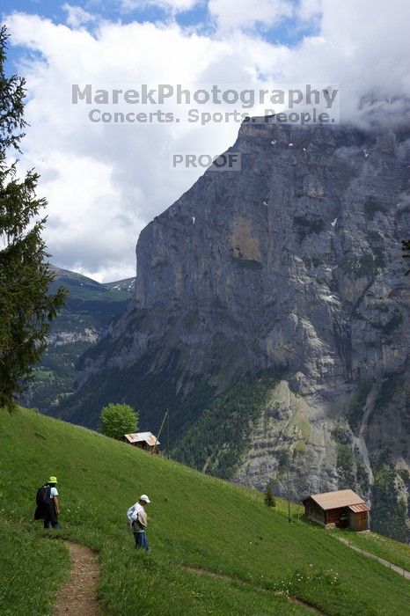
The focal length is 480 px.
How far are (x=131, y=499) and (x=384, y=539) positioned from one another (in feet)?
206

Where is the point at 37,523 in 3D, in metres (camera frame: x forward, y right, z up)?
(19.72, -6.85, -8.79)

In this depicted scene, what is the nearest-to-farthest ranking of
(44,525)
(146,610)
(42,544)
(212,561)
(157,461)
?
(146,610) < (42,544) < (44,525) < (212,561) < (157,461)

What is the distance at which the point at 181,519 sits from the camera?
1339 inches

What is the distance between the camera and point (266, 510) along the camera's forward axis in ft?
166

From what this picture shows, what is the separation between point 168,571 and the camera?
14.8 m

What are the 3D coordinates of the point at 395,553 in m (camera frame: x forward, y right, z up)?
(63.59, 25.11, -32.41)

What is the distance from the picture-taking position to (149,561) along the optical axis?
49.3 feet

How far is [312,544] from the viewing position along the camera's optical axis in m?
45.8

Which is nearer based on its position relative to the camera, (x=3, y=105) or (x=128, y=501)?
(x=3, y=105)

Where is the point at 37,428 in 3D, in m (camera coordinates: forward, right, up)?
(37.91, -13.17, -9.44)

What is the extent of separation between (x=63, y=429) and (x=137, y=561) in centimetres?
3083

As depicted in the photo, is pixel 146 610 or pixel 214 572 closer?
pixel 146 610

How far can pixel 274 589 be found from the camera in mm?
19703

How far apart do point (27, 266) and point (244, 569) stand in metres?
16.5

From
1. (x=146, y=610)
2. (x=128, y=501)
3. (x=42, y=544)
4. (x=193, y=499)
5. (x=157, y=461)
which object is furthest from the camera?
(x=157, y=461)

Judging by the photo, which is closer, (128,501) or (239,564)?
(239,564)

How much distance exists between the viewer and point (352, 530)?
258 feet

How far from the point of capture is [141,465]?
1713 inches

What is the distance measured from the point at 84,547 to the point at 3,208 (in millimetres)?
12165

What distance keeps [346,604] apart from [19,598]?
13629mm

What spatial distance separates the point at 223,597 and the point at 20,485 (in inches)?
613

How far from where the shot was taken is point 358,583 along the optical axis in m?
33.2
